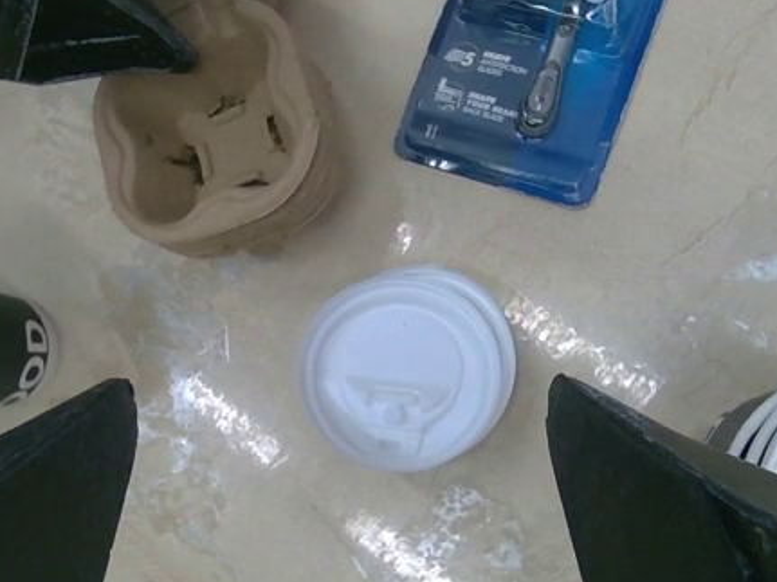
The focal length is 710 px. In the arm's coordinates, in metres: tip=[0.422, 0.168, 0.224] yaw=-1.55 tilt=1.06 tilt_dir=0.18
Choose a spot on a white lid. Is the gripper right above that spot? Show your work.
White lid: pixel (406, 370)
Where the gripper would land: (456, 407)
Gap right in the picture ≈ -0.024 m
Gap up in the picture ≈ 0.017 m
Picture right, in the arm's axes = (cos(yaw), sin(yaw)) = (cos(-1.55), sin(-1.55)) = (0.021, -1.000)
Picture up, in the arm's axes = (-sin(yaw), cos(yaw)) = (1.000, 0.021)
Move = gap right · picture right + gap up · picture up = -0.024 · (0.021, -1.000) + 0.017 · (1.000, 0.021) = (0.016, 0.024) m
Target = tip + move = (0.422, 0.168) + (0.016, 0.024) = (0.438, 0.192) m
Distance to move = √(0.016² + 0.024²) = 0.029 m
Lined up (within 0.02 m)? 0.029 ≥ 0.02, so no
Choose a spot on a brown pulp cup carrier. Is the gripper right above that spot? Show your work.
Brown pulp cup carrier: pixel (220, 163)
Where the gripper would land: (456, 407)
Gap right in the picture ≈ -0.112 m
Gap up in the picture ≈ 0.122 m
Picture right, in the arm's axes = (cos(yaw), sin(yaw)) = (cos(-1.55), sin(-1.55)) = (0.021, -1.000)
Picture up, in the arm's axes = (-sin(yaw), cos(yaw)) = (1.000, 0.021)
Move = gap right · picture right + gap up · picture up = -0.112 · (0.021, -1.000) + 0.122 · (1.000, 0.021) = (0.120, 0.115) m
Target = tip + move = (0.422, 0.168) + (0.120, 0.115) = (0.542, 0.283) m
Distance to move = √(0.120² + 0.115²) = 0.166 m
Lined up (within 0.02 m)? 0.166 ≥ 0.02, so no
